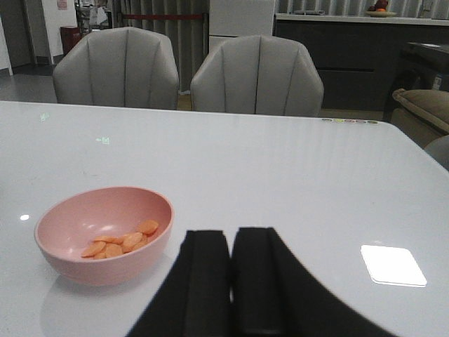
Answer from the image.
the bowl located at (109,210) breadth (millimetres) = 125
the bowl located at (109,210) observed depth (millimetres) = 408
